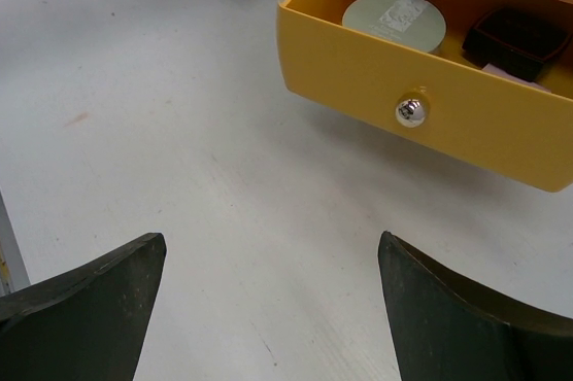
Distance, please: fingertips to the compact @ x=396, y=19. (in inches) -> 9.0 in
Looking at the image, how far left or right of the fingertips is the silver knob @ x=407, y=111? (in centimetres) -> right by 8.4 cm
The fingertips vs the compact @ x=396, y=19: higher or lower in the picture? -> lower
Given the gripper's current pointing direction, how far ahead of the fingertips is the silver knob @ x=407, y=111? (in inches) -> 5.2 in
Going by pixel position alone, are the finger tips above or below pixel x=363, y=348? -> above
